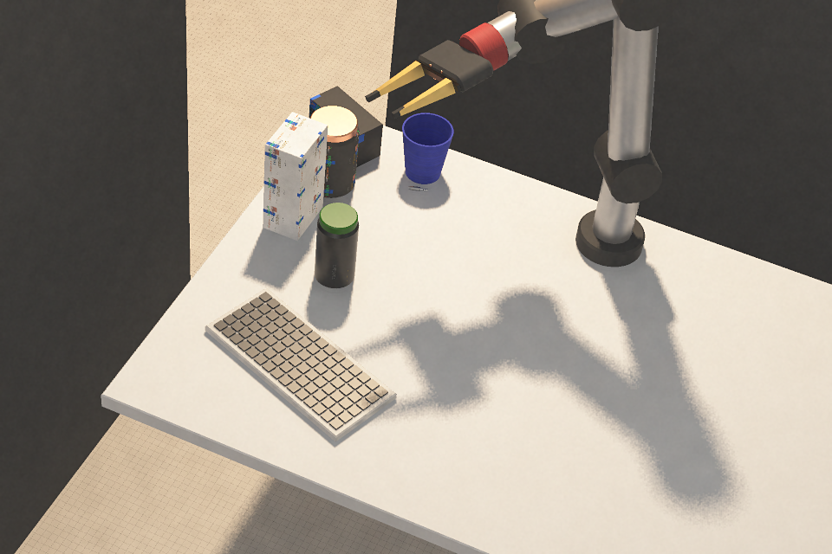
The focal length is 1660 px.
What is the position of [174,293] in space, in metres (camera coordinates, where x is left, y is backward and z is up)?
(0.511, -3.509, -0.034)

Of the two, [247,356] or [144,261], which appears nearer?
[247,356]

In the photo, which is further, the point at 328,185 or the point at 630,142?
the point at 328,185

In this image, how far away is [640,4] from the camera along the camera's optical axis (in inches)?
95.20

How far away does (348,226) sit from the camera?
2631 mm

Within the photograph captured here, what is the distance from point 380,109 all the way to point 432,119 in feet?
4.342

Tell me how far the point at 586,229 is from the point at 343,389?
1.795 ft

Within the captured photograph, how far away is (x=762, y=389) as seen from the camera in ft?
8.708

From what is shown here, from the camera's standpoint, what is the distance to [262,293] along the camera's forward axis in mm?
2688

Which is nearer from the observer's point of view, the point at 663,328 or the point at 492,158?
the point at 663,328

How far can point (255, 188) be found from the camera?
3.975m

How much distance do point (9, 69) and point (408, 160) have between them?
2.347 feet

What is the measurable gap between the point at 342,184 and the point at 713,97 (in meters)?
0.750

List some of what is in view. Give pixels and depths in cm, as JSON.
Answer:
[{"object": "keyboard", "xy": [301, 363], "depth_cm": 258.9}, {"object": "cup", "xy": [425, 146], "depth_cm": 284.2}]

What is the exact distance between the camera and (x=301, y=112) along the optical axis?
13.727 ft

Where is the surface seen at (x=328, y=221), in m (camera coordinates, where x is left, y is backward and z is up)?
(0.140, -2.635, 0.089)

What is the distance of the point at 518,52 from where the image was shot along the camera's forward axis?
2.566m

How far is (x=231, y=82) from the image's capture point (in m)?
4.241
